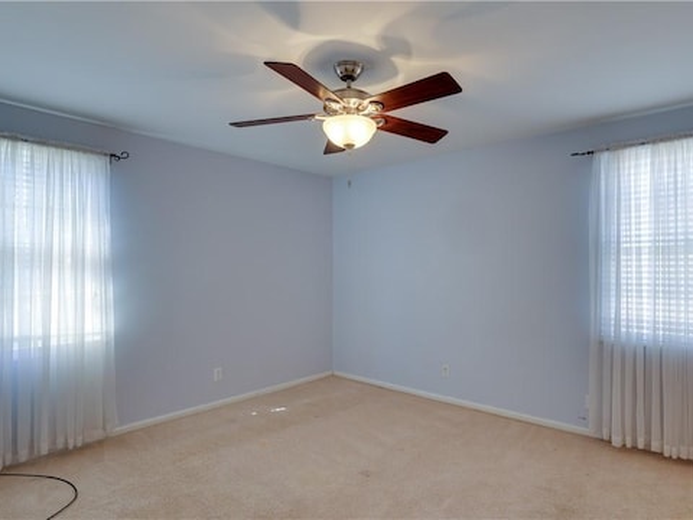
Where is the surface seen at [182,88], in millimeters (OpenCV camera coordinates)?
(-1024, -1076, 2706)

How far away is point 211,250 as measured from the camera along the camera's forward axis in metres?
4.14

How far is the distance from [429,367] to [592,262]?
6.28ft

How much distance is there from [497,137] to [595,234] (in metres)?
1.17

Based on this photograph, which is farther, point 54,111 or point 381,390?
point 381,390

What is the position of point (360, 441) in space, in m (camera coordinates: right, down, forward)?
(0.11, 1.40, 3.25)

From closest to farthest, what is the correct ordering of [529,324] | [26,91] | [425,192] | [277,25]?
[277,25] → [26,91] → [529,324] → [425,192]

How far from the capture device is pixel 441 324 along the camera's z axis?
4.24 metres

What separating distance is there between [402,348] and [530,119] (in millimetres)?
2629

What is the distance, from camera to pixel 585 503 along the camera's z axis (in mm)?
2325

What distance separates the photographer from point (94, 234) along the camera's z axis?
332 cm

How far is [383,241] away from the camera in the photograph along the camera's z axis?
4.76m

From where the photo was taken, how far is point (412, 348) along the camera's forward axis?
4482 millimetres

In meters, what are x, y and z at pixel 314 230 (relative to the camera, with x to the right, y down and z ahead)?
(-0.38, -0.35, 5.08)

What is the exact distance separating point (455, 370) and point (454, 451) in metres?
1.16

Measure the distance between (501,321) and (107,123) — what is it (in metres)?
3.70

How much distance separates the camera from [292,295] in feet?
15.9

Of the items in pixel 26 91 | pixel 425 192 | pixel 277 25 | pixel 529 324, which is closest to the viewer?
pixel 277 25

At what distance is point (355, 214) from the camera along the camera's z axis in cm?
503

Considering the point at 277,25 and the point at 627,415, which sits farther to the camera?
the point at 627,415

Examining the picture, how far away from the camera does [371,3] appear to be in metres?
1.76

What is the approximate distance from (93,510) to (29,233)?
1.86m
